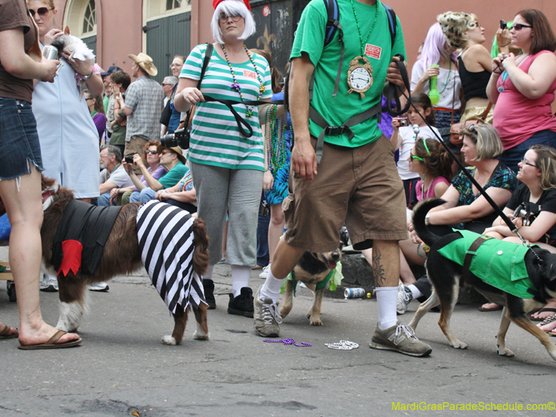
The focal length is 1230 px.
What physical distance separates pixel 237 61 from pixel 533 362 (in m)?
3.41

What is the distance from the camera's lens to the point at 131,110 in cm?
1932

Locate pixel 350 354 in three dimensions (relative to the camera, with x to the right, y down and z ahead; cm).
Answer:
(43, 86, 717)

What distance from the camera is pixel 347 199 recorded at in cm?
726

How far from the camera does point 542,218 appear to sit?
9589 millimetres

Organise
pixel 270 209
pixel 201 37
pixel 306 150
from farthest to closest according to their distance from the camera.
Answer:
pixel 201 37, pixel 270 209, pixel 306 150

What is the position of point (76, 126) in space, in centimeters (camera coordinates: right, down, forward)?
(-146, -59, 884)

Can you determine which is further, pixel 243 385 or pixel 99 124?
pixel 99 124

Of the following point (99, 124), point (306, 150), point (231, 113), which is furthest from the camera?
point (99, 124)

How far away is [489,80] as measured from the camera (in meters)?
12.2

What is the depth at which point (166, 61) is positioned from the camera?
92.7ft

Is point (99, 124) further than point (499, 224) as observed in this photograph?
Yes

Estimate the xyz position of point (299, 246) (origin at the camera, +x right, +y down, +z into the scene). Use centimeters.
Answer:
(13, 23, 736)

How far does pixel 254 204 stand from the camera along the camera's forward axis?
957 centimetres

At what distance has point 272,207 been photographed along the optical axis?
511 inches

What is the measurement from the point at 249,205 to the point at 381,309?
2483 mm

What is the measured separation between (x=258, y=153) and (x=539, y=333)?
10.3 feet

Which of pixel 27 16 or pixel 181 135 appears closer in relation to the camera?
pixel 27 16

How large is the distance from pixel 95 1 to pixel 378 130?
25224 millimetres

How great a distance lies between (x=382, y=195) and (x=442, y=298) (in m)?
1.23

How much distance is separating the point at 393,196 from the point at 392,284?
1.69ft

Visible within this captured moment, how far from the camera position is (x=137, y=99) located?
1919 centimetres

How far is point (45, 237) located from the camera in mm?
7126
